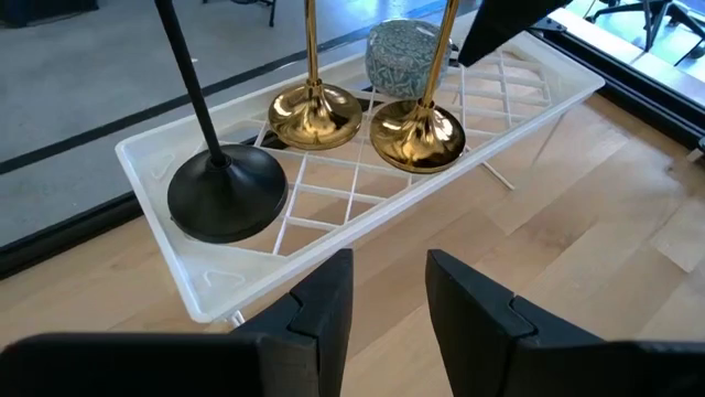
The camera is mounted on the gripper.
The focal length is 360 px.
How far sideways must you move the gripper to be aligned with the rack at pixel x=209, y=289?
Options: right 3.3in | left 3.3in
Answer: left 3.3in
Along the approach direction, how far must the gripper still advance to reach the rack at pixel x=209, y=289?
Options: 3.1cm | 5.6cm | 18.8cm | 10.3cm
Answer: 5.6cm
